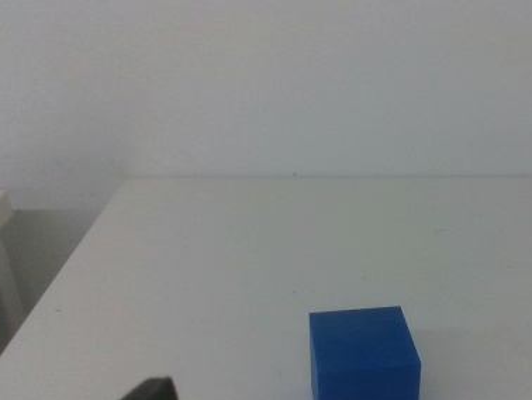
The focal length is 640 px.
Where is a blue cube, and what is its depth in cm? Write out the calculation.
Location: (365, 359)
Opposite edges: (311, 381), (420, 372)
Span in the image = √((420 − 311)² + (381 − 372)²) = 109 px
True span ≈ 5.3 cm
Distance from the camera = focal length × true span ÷ span in the image = 640 × 5.3 ÷ 109 = 31.1 cm
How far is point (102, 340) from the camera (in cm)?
41.4
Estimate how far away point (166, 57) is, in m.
0.579
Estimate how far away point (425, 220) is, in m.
0.565
